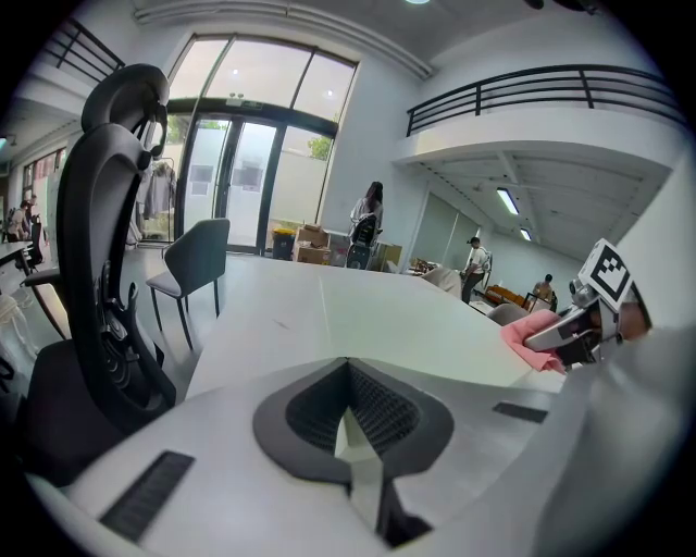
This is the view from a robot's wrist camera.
**Question:** Which is closer: the spot at (425, 227), the spot at (221, 164)?
**Answer:** spot at (221, 164)

**Question:** Which has the larger distance to the camera, the spot at (459, 262) or the spot at (401, 136)?
**Answer:** spot at (459, 262)

**Question:** What's the camera depth reading for the spot at (243, 153) (centimetres)? Number only.
**Answer:** 211

**Question:** Less than 170cm from the camera: is that where the spot at (311, 195) is?
**Answer:** No.

**Question:** What's the length of the vector from the spot at (401, 136) to the spot at (459, 262) (centimetres)? Number only.
**Answer:** 433

**Question:** From where this photo was taken, how far away is the spot at (286, 230) (centimetres)? Number only.
**Answer:** 277

